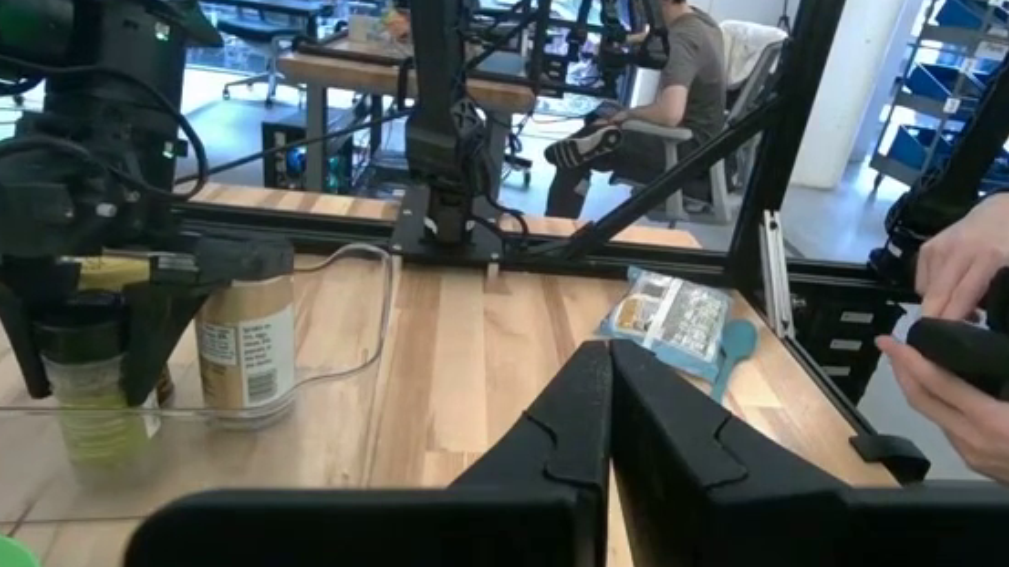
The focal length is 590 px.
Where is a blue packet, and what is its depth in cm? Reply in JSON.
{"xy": [672, 310], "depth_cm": 57.3}
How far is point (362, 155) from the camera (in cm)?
278.5
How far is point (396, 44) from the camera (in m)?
2.086
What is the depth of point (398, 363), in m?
0.499
